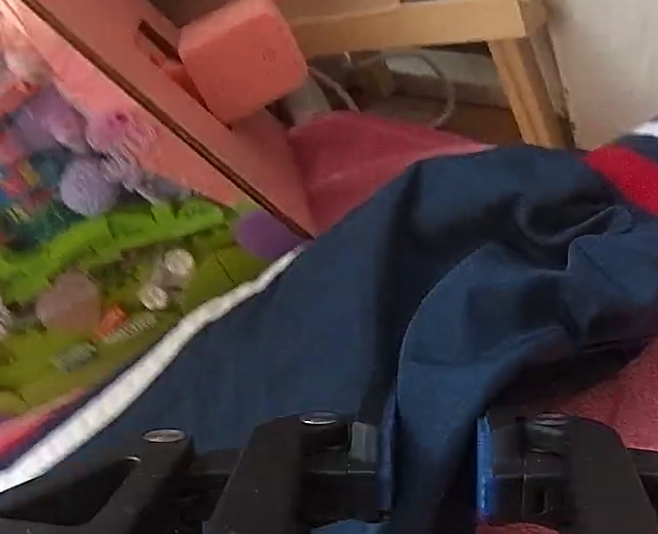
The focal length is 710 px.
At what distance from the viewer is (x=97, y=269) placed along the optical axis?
235 millimetres

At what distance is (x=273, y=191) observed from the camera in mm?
233

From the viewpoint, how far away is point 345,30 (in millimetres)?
253

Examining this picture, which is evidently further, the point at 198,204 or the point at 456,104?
the point at 456,104

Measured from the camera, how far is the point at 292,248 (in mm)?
235

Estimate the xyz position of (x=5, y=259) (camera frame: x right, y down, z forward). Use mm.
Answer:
(-113, -1, 231)

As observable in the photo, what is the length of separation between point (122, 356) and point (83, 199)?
5.9cm

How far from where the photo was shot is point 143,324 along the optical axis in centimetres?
24.4

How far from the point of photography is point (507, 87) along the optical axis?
0.244 meters

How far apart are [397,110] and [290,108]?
0.162 feet

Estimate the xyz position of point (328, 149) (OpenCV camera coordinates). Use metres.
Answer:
(-0.001, -0.048, 0.294)

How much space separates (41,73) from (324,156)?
12.7cm

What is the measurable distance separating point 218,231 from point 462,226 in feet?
0.336

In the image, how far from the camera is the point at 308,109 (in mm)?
320

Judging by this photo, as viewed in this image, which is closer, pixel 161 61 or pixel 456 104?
pixel 161 61

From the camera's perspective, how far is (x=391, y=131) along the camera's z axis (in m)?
0.290

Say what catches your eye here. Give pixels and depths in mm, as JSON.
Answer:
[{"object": "pink toy box", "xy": [22, 155], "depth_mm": 218}]
